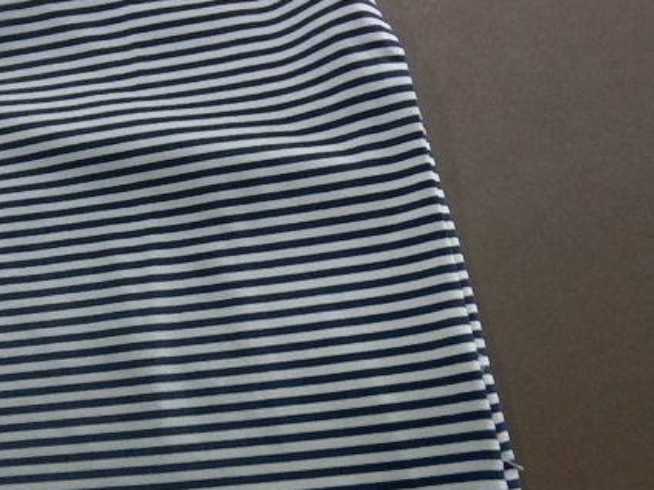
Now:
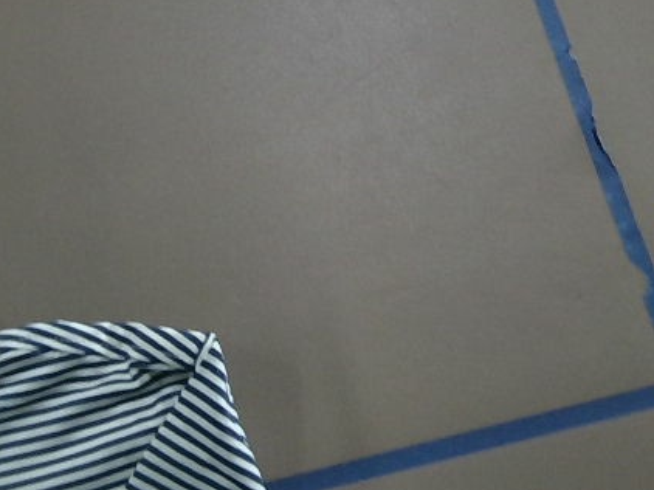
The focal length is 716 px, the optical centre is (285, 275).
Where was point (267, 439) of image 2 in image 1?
out of view
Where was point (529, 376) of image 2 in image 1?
out of view
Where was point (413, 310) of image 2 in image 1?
out of view
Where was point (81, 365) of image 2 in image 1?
out of view
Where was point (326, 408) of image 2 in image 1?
out of view
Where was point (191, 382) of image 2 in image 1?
out of view
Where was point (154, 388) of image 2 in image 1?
out of view
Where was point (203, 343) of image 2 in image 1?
out of view
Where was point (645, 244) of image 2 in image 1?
out of view
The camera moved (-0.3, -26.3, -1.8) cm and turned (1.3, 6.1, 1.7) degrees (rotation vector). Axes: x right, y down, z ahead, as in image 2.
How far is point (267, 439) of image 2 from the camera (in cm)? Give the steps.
In image 1: out of view, so can't triangulate
Depth by eye: about 33.5 cm
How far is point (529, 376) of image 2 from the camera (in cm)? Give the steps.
In image 1: out of view, so can't triangulate
Depth by eye: about 33.4 cm
